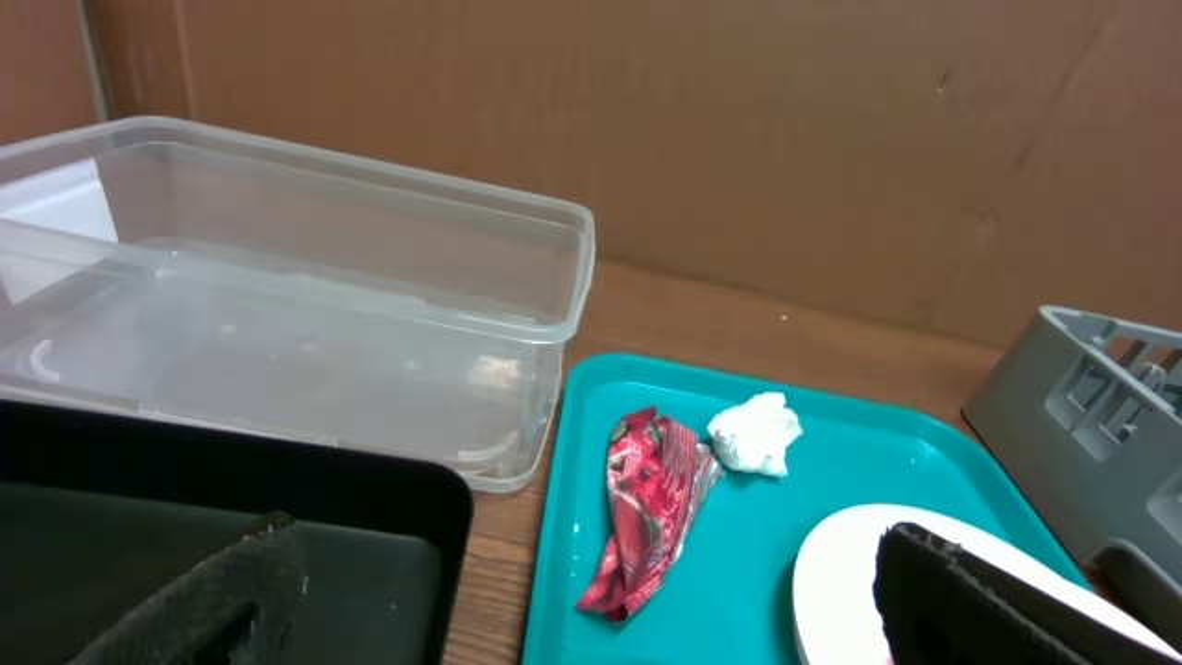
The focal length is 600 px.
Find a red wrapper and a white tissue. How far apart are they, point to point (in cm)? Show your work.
Red wrapper: at (662, 468), depth ≈ 33.5 cm
White tissue: at (752, 427), depth ≈ 36.7 cm
Difference across the image ≈ 6.2 cm
Depth difference = 36.7 - 33.5 = 3.2 cm
Total distance = √(difference across the image² + depth difference²) = √(6.2² + 3.2²) = 7.0 cm
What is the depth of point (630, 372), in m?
0.429
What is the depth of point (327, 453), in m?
0.259
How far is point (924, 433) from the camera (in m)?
0.440
